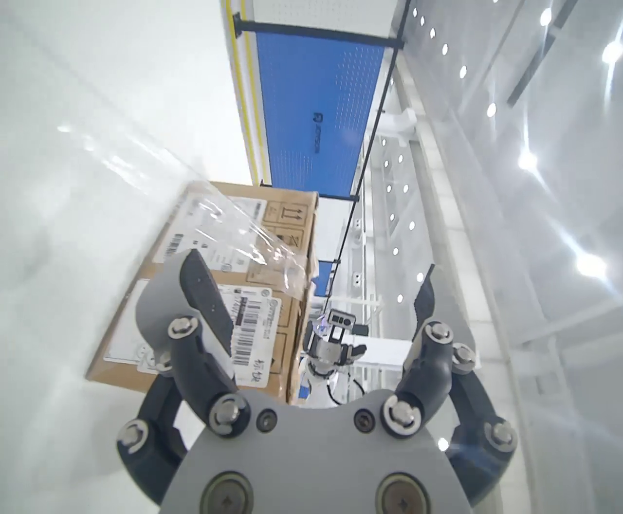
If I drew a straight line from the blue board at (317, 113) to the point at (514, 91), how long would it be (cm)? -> I get 667.8 cm.
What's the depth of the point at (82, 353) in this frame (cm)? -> The point at (82, 353) sits about 17.2 cm away.
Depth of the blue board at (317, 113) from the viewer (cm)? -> It's roughly 198.9 cm from the lens.
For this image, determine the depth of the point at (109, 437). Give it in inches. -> That's 8.0 in.
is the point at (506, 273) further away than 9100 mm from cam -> No.
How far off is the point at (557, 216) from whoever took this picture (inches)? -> Maybe 174.9 in.
